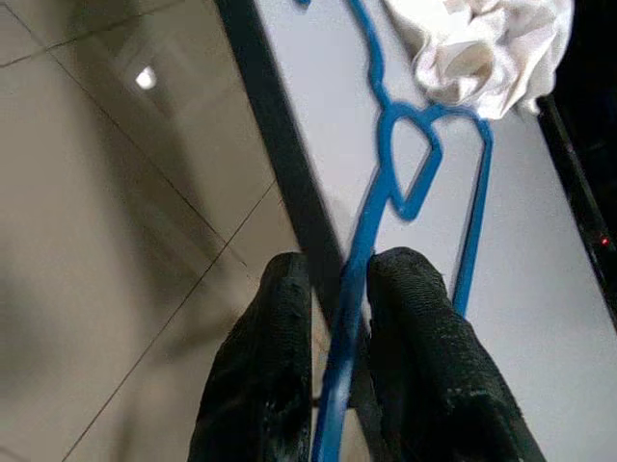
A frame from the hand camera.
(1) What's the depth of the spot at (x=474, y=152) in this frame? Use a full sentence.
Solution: The distance between the lens and the spot at (x=474, y=152) is 25.9 centimeters.
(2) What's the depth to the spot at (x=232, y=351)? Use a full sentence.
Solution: In this image, the depth of the spot at (x=232, y=351) is roughly 6.7 centimeters.
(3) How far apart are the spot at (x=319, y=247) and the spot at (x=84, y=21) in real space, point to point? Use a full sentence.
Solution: The spot at (x=319, y=247) and the spot at (x=84, y=21) sit about 97.4 centimeters from each other.
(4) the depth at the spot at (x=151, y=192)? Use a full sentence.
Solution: The spot at (x=151, y=192) appears at a camera distance of 84.2 centimeters.
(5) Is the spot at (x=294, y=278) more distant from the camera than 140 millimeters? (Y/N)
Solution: N
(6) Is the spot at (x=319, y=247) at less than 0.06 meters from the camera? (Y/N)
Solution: N
